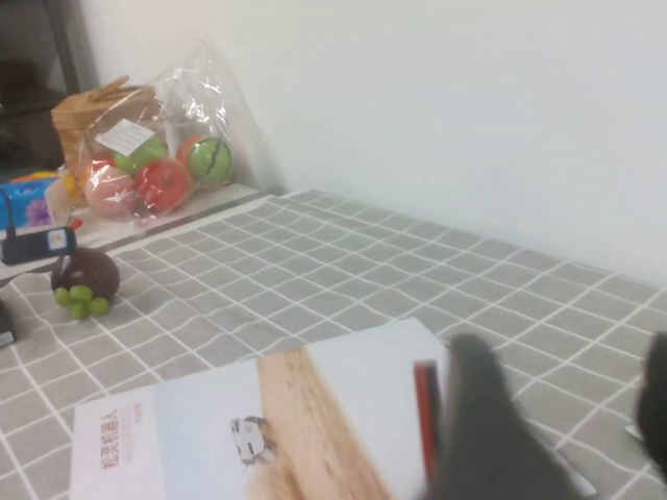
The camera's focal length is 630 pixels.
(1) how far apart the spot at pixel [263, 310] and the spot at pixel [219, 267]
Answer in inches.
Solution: 5.5 in.
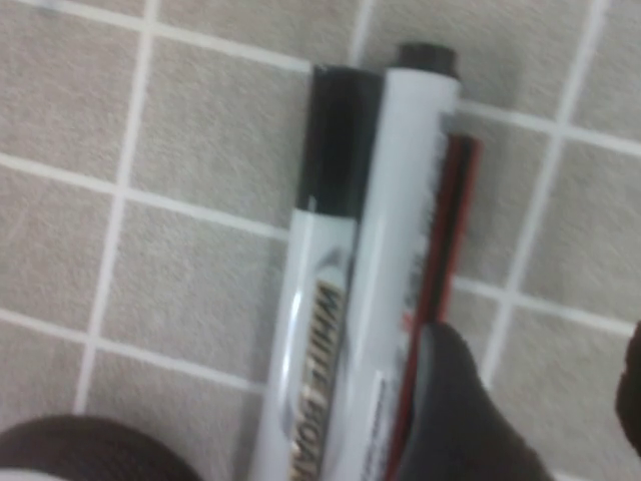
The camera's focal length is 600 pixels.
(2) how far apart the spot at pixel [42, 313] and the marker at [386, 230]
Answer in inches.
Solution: 4.0 in.
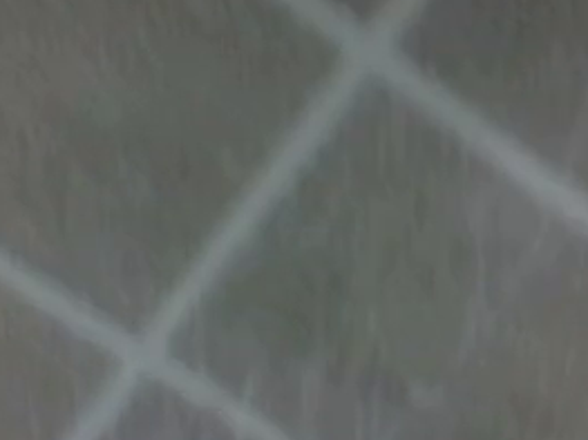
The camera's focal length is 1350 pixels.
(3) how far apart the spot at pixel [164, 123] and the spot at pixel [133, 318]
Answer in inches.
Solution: 0.9 in.
